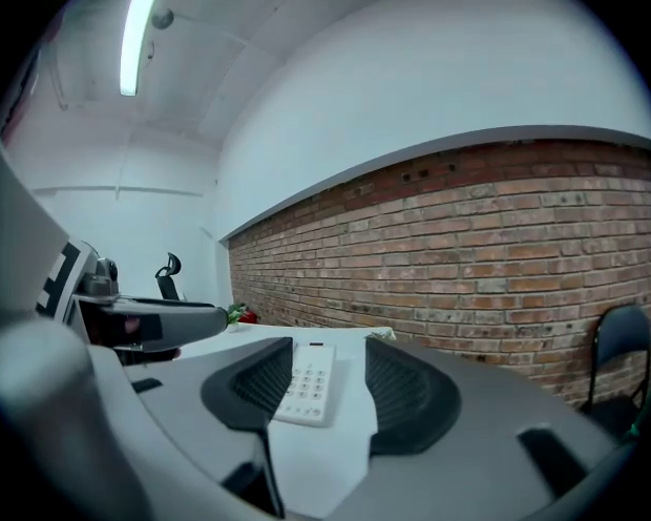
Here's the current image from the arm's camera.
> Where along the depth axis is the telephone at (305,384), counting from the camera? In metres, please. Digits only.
0.280
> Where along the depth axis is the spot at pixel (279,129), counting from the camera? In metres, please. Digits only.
0.935
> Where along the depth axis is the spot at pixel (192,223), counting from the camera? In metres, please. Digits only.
1.807
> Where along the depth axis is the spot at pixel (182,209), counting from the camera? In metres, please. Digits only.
1.692
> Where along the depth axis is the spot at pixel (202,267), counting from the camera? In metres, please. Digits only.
1.874
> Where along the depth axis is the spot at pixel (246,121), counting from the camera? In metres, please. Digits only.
1.403
